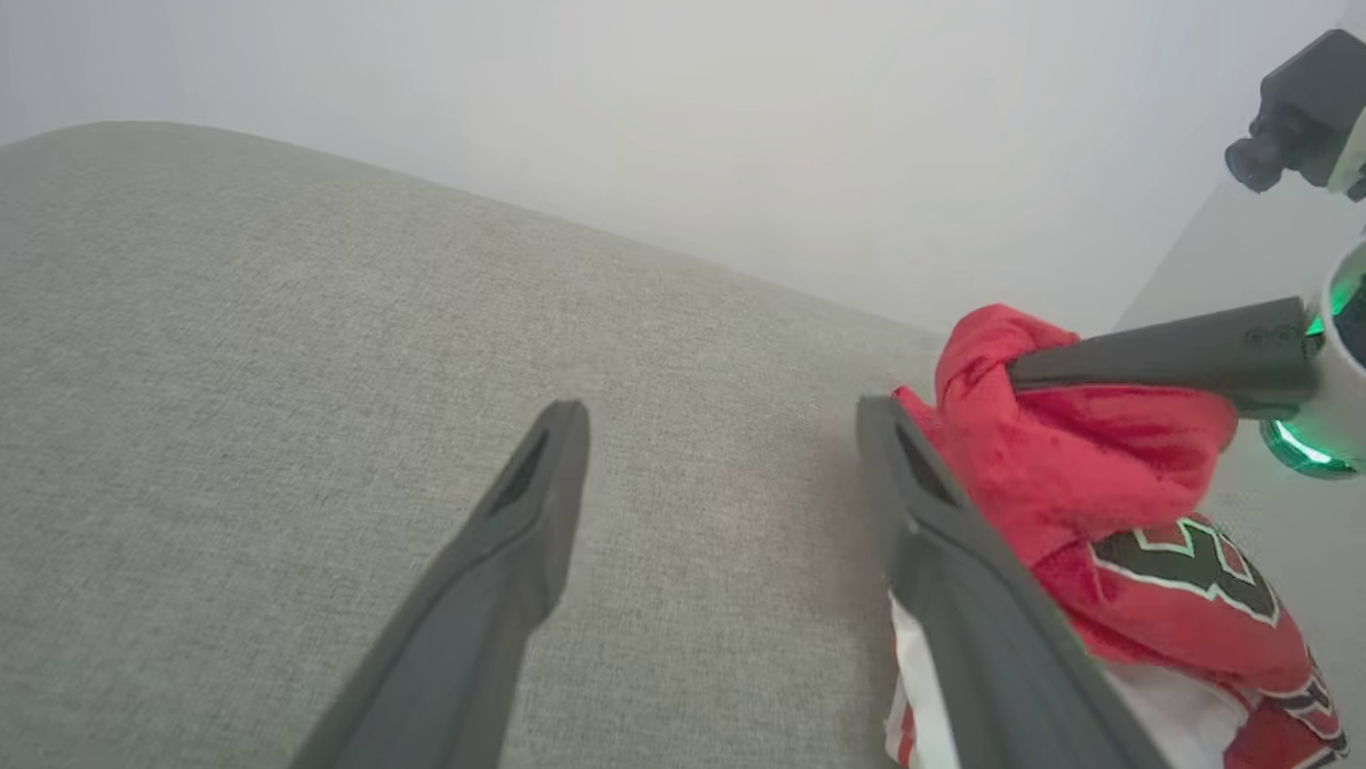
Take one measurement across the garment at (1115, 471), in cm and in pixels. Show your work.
Physical size ≈ 19.8 cm
Edges: (987, 307), (1337, 757)
Size in pixels = √((1337 − 987)² + (757 − 307)²) = 570 px
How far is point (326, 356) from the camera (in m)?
0.270
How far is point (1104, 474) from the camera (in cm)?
18.2
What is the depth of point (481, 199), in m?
0.443
